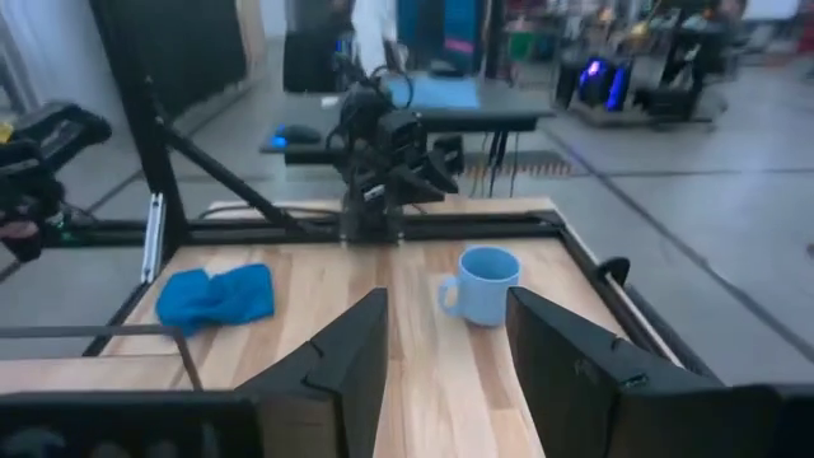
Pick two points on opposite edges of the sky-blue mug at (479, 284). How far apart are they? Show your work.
Physical span ~ 11.6 cm
Edges: (465, 320), (494, 247)
Apparent span = sqrt((494 - 465)**2 + (320 - 247)**2) = 79 px
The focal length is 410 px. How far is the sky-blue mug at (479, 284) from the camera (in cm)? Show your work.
Distance = focal length * physical span / apparent span = 410 * 11.6 / 79 = 60.2 cm
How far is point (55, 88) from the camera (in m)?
3.180
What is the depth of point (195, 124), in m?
4.172
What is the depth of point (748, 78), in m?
5.539
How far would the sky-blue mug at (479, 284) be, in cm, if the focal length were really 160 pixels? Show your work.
Distance = focal length * physical span / apparent span = 160 * 11.6 / 79 = 23.5 cm
